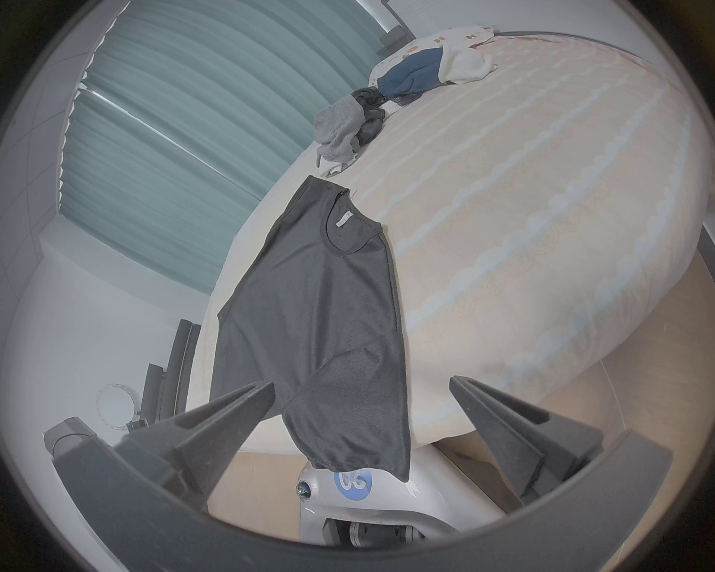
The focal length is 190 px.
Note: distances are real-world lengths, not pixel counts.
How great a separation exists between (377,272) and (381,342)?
77 millimetres

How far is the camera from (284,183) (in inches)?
35.44

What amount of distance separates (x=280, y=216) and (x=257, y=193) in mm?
1419

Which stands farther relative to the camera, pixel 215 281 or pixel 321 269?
pixel 215 281

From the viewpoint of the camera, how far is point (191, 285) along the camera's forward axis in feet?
6.856

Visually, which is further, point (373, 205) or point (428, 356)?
point (373, 205)

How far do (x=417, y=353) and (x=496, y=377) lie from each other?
0.063 m

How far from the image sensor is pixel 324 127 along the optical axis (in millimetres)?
394

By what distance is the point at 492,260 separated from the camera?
0.134 m

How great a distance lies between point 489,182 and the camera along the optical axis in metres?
0.159

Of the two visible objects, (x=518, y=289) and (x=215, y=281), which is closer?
(x=518, y=289)

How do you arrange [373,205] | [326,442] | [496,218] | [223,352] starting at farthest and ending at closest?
1. [223,352]
2. [373,205]
3. [326,442]
4. [496,218]

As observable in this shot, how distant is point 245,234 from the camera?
3.375 ft

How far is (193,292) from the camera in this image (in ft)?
6.959

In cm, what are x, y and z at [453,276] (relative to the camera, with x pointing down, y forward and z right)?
(-0.8, 15.4, 8.2)

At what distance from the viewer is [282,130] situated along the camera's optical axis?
46.06 inches

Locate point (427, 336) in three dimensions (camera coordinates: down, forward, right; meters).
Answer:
(0.040, 0.149, 0.058)

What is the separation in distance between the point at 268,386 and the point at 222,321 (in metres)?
0.636

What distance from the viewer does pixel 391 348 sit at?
15.9cm

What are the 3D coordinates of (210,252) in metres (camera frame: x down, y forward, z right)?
(-0.378, 1.828, -1.643)

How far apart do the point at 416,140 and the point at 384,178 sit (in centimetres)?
9.7

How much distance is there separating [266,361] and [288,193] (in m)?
0.666

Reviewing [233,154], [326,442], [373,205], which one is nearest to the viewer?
[326,442]
